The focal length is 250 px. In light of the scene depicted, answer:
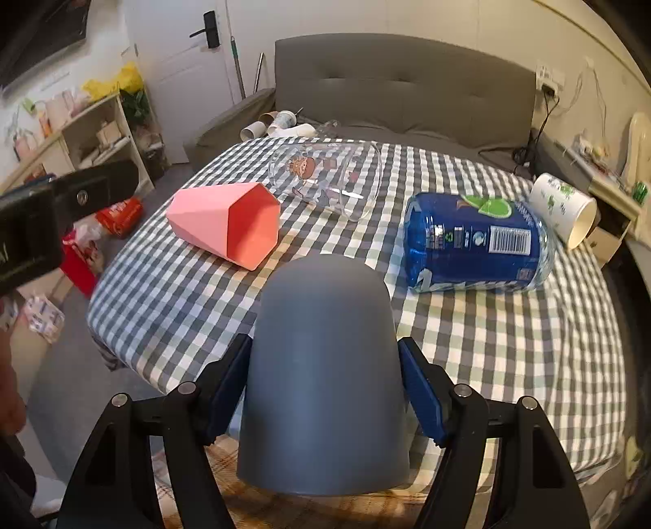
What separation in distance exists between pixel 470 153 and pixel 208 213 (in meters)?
0.983

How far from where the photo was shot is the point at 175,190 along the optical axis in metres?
1.373

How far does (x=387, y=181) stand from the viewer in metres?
0.274

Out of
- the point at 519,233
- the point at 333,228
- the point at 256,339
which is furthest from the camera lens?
the point at 333,228

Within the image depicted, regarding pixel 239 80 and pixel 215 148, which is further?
pixel 239 80

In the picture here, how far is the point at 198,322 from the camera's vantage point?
171 millimetres

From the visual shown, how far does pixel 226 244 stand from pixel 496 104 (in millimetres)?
1127

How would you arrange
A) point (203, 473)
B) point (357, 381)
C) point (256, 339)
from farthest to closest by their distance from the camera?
point (256, 339)
point (357, 381)
point (203, 473)

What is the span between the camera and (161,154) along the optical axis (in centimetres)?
153.0

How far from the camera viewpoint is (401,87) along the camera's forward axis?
77.8cm

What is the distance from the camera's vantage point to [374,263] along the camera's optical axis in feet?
0.650

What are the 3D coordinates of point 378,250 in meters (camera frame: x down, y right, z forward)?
(-0.019, 0.044, 0.206)

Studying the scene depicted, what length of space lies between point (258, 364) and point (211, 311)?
0.108m

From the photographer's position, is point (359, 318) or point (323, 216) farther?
point (323, 216)

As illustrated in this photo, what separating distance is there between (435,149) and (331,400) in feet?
3.134

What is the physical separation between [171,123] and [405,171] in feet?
6.200

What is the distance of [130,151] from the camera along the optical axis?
117.5 cm

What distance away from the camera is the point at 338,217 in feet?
0.782

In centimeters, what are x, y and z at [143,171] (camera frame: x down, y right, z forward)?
(-71.7, -128.0, 132.2)

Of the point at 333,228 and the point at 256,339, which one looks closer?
the point at 256,339

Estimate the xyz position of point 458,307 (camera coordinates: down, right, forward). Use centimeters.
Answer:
(2.5, 9.9, 16.7)

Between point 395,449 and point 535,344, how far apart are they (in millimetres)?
157

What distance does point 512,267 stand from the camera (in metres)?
0.131
